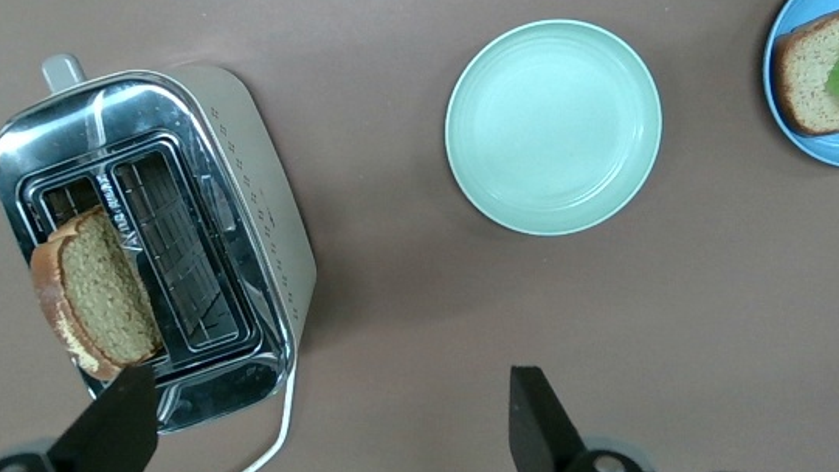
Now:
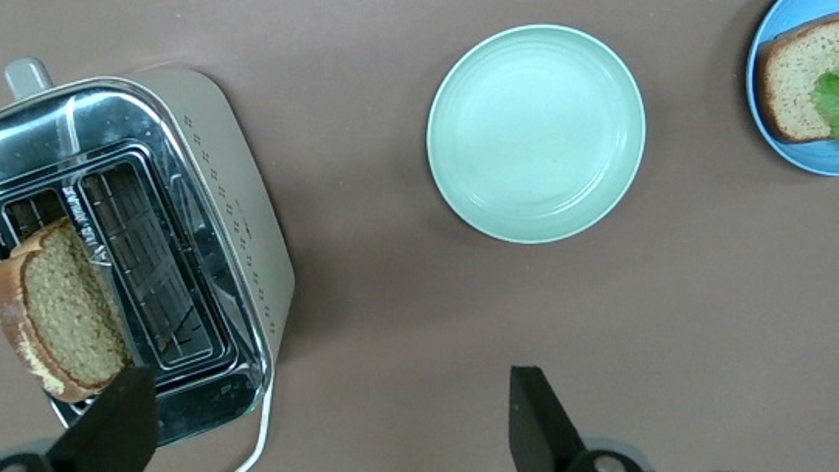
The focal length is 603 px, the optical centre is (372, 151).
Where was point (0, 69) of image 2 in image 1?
[37, 65]
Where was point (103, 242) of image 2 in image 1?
[134, 228]
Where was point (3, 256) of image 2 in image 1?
[41, 241]
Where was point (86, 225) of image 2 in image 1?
[118, 212]
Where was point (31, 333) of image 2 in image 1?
[68, 312]
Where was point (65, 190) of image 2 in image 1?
[99, 178]
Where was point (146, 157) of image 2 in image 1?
[175, 146]
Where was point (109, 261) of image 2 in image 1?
[140, 246]
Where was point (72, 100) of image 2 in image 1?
[106, 92]
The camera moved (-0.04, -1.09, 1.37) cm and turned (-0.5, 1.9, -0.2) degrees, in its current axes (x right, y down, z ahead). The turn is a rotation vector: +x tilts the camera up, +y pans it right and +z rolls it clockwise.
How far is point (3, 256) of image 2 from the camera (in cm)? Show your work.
Match in image 1: (41, 241)
Lens distortion: small
Without the rotation = (41, 241) rotated by (0.5, -1.9, 0.2) degrees = (15, 236)
Shift in y = 236 - 256 = -20 px
Pixels from centre = 236 - 151 = 85 px
Depth = (focal length × move down - pixels from centre × move ahead) / shift = (603 × (-1.09) - 85 × 1.37) / (-20) = (-657.27 - 116.45) / (-20) = -773.72 / (-20) = 38.7 cm
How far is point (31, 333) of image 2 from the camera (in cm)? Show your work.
Match in image 1: (68, 312)
Lens distortion: small
Without the rotation = (68, 312) rotated by (0.5, -1.9, 0.2) degrees = (43, 308)
Shift in y = 308 - 333 = -25 px
Pixels from centre = 308 - 151 = 157 px
Depth = (focal length × move down - pixels from centre × move ahead) / shift = (603 × (-1.09) - 157 × 1.37) / (-25) = (-657.27 - 215.09) / (-25) = -872.36 / (-25) = 34.9 cm
